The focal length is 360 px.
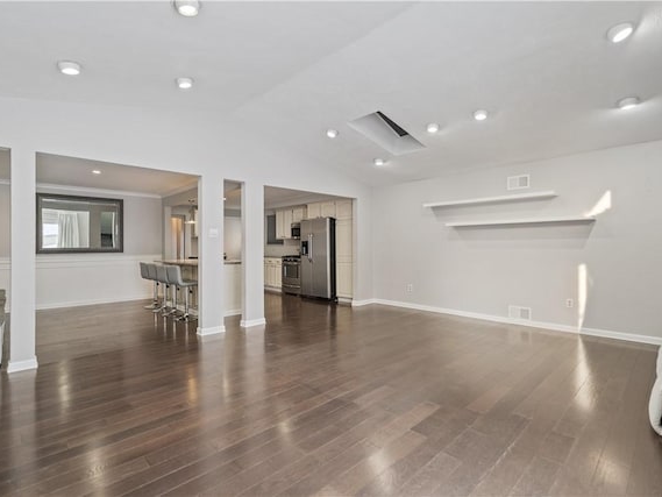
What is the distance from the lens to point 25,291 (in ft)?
11.4

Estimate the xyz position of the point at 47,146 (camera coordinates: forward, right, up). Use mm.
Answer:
(3585, -2820, 1016)

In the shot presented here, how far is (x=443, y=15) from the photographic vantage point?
9.24ft

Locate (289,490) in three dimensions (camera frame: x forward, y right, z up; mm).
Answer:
(1817, -210, -1212)

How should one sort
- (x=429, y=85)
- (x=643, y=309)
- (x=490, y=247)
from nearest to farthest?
(x=429, y=85) → (x=643, y=309) → (x=490, y=247)

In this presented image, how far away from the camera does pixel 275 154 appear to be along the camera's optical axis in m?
5.53

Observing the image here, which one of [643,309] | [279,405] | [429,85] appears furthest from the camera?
[643,309]

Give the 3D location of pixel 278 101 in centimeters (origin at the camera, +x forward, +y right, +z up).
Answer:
(433, -63, 175)

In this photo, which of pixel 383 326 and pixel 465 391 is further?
pixel 383 326

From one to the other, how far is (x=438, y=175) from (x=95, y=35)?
16.7 ft

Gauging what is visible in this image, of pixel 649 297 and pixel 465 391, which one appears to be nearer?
pixel 465 391

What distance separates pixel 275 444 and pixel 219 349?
2.15 metres

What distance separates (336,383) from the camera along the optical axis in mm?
3178

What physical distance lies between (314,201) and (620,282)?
5.49 metres

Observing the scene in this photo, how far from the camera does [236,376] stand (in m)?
3.33

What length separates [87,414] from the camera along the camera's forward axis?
102 inches

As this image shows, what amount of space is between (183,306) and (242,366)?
3384mm

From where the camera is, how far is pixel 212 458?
6.83 ft

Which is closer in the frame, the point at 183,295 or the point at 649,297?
the point at 649,297

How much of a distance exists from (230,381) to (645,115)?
5.00 m

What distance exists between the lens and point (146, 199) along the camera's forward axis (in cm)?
802

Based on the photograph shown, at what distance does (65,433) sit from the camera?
2.33 metres

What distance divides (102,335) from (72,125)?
2.67 m
